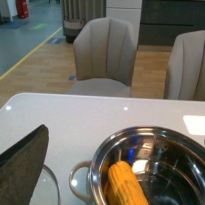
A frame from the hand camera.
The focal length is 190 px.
The corn seen at column 125, row 185 is located 27.5cm from the end effector's fingertips.
